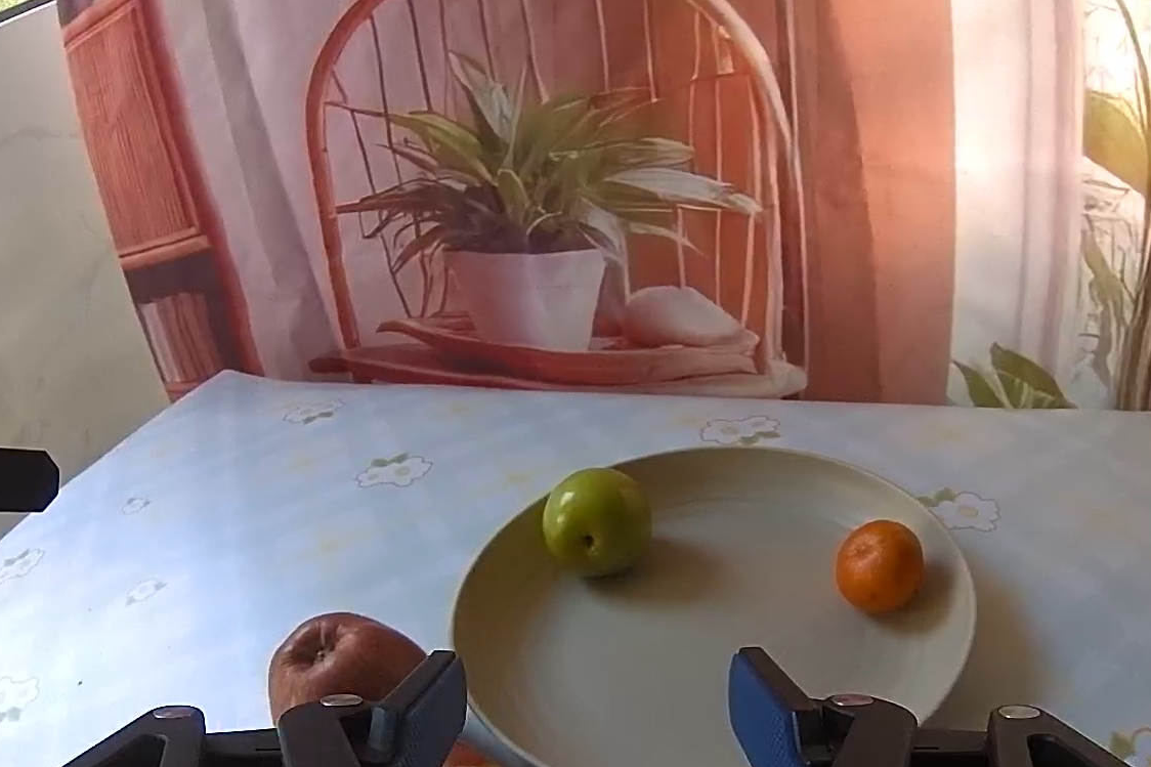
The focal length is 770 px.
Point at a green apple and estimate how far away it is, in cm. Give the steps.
Location: (596, 522)
Edges: (540, 523), (651, 523)
Size in the image = 651 - 540 = 111 px
Physical size ≈ 4.5 cm
Distance = focal length × physical size / size in the image = 770 × 4.5 / 111 = 31.2 cm
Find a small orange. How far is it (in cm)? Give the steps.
Location: (879, 566)
Edges: (853, 608), (907, 527)
Size in the image = √((907 - 853)² + (608 - 527)²) = 97 px
Physical size ≈ 3.6 cm
Distance = focal length × physical size / size in the image = 770 × 3.6 / 97 = 28.6 cm
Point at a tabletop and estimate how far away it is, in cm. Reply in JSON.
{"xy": [1145, 508], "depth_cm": 31.1}
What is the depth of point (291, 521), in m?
0.407
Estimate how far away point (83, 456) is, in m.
0.952
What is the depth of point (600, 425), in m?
0.453
